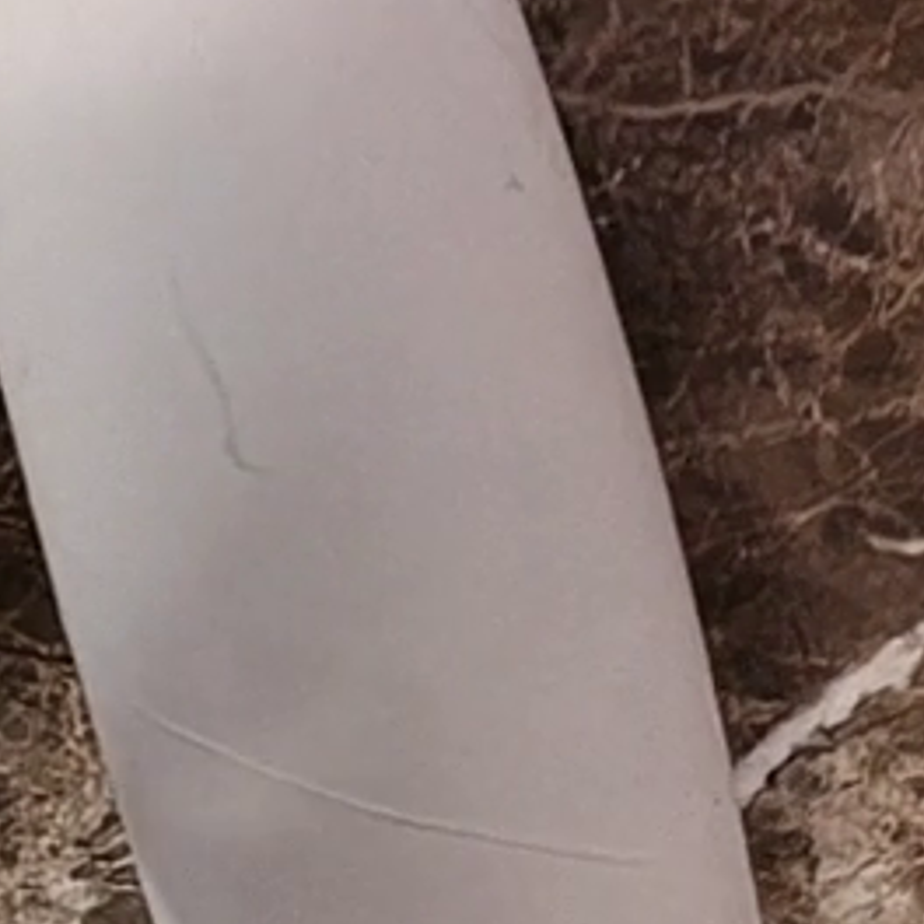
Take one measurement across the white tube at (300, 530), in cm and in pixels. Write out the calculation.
Physical size ≈ 6.0 cm
Endpoints: (57, 593), (650, 442)
Size in the image = √((650 - 57)² + (593 - 442)²) = 612 px
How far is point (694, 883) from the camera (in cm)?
11.2
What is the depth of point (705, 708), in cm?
11.8
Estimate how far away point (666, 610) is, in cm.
11.4
